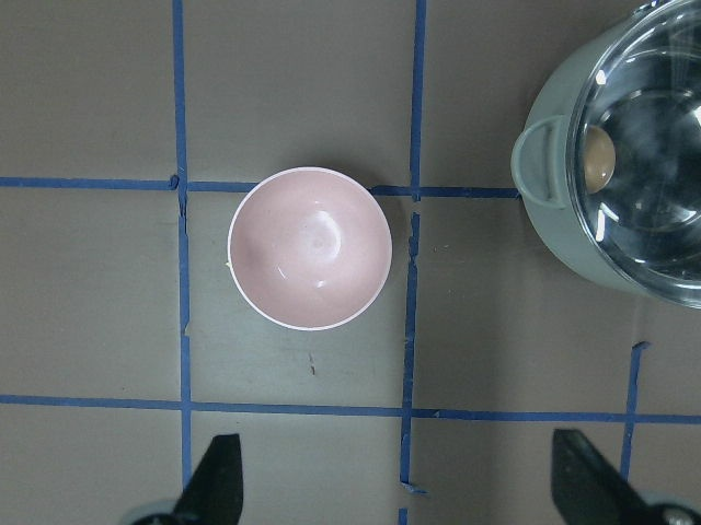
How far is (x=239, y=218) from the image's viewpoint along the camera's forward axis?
0.458 metres

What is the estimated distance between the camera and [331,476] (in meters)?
0.553

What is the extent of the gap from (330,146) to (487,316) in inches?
9.40

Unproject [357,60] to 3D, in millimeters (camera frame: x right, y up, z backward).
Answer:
(2, 197, -495)

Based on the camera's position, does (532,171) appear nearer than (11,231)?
Yes

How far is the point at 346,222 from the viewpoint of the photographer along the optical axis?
50.3 cm

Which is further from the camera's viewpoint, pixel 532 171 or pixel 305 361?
pixel 305 361

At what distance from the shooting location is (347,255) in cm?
50.8

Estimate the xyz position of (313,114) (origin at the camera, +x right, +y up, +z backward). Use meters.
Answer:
(-0.041, 0.146, -0.503)

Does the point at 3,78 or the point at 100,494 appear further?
the point at 100,494

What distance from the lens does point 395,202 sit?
513mm

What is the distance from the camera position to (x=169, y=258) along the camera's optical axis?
0.524m

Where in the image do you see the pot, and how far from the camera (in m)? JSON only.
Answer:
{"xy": [546, 209], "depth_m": 0.434}

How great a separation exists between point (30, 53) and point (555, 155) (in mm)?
505

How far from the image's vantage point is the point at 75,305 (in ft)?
1.746

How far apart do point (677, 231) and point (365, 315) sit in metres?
0.306

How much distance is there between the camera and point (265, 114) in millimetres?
503

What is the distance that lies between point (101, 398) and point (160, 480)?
11.1 cm
